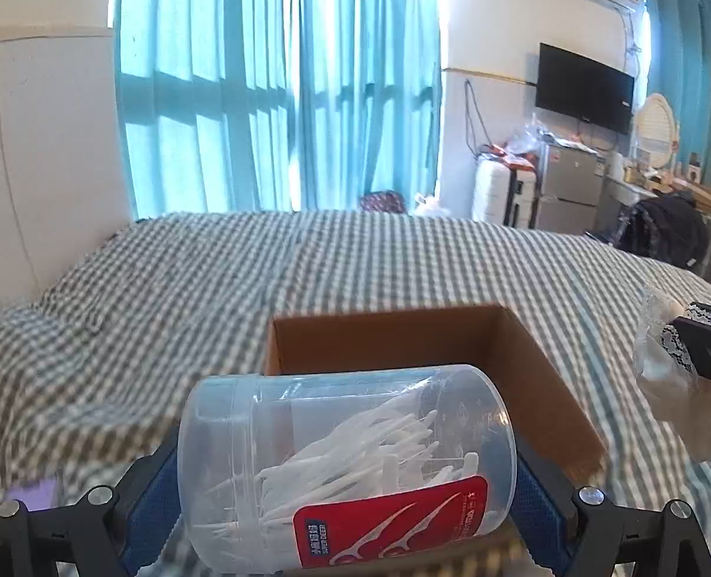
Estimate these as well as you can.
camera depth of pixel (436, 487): 7.6 centimeters.
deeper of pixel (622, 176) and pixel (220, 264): Pixel (622, 176).
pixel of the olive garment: No olive garment in this image.
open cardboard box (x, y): (548, 383)
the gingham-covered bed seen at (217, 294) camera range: 50.5 centimeters.
